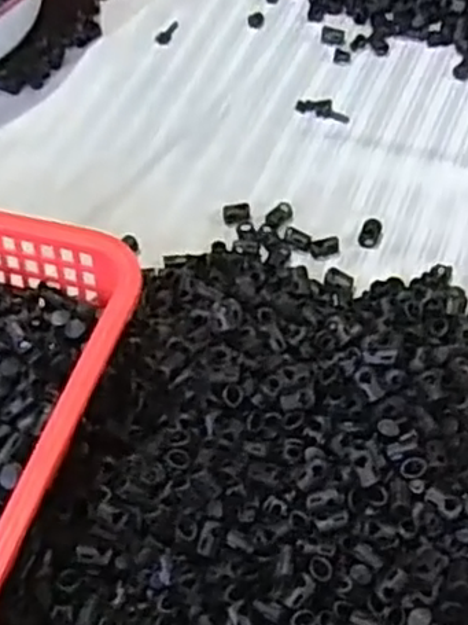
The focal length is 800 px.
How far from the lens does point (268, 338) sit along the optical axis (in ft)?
1.56

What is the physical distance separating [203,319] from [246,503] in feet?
0.41

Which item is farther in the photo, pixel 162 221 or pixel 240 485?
pixel 162 221

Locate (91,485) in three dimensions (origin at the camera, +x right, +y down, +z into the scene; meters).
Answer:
(-0.080, 0.097, 0.435)

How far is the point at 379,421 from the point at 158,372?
0.13 m

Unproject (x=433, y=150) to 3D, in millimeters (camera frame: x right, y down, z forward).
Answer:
(151, -118, 634)

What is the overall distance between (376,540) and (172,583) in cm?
11.1

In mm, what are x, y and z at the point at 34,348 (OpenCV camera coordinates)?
(-114, 22, 464)

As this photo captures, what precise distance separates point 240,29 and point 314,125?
0.14 m

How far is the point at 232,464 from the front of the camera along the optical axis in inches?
16.58

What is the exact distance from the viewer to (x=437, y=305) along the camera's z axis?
1.693 feet

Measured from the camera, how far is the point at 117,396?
0.47 m

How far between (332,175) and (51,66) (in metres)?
0.26

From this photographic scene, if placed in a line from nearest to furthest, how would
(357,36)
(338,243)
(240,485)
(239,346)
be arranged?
1. (240,485)
2. (239,346)
3. (338,243)
4. (357,36)

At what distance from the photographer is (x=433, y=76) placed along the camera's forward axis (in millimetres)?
685

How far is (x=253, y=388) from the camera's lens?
17.69 inches

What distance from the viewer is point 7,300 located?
1.627 feet

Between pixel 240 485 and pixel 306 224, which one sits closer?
pixel 240 485

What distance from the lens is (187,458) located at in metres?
0.42

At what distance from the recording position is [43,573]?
16.36 inches

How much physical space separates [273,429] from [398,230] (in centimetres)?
21.3

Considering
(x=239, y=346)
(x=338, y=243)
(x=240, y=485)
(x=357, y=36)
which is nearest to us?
(x=240, y=485)

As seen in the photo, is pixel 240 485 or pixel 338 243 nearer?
pixel 240 485
